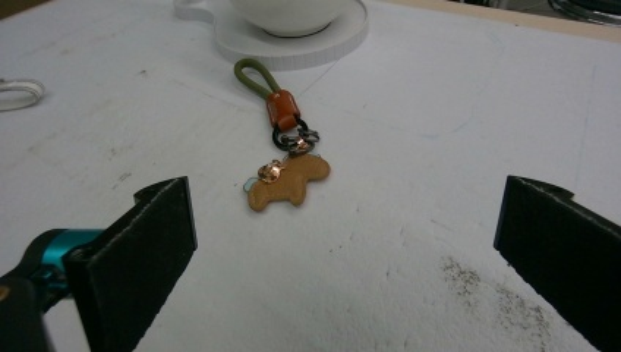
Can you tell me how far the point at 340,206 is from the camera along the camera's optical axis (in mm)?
194

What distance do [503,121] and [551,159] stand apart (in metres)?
0.04

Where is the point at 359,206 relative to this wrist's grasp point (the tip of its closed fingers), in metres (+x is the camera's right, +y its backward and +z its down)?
(0.021, -0.081, 0.012)

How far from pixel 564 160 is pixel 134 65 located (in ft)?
1.26

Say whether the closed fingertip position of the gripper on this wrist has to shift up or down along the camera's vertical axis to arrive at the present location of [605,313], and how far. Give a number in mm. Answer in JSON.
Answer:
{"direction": "down", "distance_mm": 22}

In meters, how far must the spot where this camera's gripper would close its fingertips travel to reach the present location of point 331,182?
0.09

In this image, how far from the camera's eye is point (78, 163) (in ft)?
0.78

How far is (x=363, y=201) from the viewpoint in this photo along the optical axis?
0.20 m

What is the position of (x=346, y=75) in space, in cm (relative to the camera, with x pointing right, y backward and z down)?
(3.2, -28.5, -9.0)

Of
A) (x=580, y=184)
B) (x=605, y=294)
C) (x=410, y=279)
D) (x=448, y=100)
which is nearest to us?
(x=605, y=294)

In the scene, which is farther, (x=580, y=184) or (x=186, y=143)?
(x=186, y=143)

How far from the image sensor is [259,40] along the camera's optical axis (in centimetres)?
31.3

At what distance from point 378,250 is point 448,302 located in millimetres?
42

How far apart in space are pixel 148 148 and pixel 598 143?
317mm

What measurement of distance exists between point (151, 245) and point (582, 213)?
0.313ft

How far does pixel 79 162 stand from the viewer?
0.24 meters

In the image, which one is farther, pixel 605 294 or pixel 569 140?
pixel 569 140

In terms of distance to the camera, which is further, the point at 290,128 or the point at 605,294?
the point at 290,128

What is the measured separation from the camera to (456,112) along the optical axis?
242 millimetres

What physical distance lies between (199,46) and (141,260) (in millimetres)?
329

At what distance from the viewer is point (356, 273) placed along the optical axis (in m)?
0.17

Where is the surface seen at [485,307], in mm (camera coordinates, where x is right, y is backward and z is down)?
(83, -150, 62)

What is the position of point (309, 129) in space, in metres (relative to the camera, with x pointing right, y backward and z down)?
(0.000, -0.234, -0.034)

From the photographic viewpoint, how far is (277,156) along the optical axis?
22.6 centimetres

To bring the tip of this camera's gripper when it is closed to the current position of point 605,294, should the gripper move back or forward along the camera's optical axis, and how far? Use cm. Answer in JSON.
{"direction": "back", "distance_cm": 4.8}

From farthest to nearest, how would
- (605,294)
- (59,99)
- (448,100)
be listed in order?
(59,99), (448,100), (605,294)

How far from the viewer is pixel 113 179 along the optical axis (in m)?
0.22
